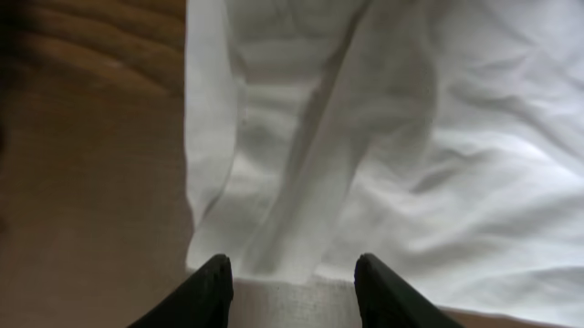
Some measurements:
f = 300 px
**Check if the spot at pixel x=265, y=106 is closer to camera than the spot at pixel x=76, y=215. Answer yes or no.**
yes

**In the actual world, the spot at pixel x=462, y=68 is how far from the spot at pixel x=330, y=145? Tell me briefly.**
My estimate is 6.4 centimeters.

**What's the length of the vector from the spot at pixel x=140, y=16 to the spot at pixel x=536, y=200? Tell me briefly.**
My estimate is 19.7 centimeters.

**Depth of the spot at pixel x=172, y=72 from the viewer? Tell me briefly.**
About 12.6 centimeters from the camera.

